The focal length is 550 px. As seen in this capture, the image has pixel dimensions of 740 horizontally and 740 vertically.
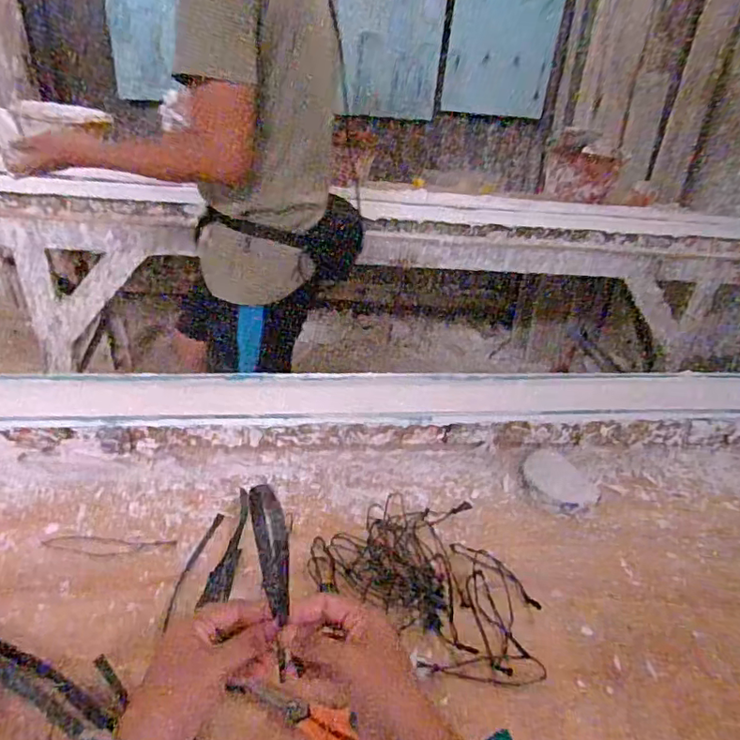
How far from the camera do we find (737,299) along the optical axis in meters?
2.034

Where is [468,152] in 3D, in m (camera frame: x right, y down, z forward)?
(0.421, -0.930, 2.376)

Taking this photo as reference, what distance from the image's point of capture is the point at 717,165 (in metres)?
2.150

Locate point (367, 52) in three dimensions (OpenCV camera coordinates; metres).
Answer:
(-0.011, -1.197, 2.099)

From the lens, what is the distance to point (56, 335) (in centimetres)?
150.3

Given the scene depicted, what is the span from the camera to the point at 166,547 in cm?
55.3

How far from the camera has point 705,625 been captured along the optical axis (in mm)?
541

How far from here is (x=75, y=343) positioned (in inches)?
60.26

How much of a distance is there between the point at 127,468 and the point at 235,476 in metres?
0.125

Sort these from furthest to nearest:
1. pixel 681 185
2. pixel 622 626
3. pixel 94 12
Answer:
pixel 681 185
pixel 94 12
pixel 622 626

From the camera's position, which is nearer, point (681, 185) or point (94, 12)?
point (94, 12)

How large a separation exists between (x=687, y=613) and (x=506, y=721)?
234 millimetres

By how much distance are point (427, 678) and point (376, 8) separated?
221.6cm

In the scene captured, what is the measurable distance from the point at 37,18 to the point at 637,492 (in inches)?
91.44

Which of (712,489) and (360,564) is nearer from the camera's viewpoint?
(360,564)

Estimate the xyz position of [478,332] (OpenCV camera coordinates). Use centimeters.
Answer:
(51.7, -17.8, 263.8)

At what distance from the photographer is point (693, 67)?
2.069 m

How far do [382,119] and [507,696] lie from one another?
7.143 feet

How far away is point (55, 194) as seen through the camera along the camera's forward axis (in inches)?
53.47

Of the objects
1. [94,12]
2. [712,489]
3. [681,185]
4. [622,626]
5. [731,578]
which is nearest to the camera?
[622,626]

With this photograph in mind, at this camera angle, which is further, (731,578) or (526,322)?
(526,322)

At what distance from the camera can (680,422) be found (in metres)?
0.740

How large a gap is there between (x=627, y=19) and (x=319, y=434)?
2.093m
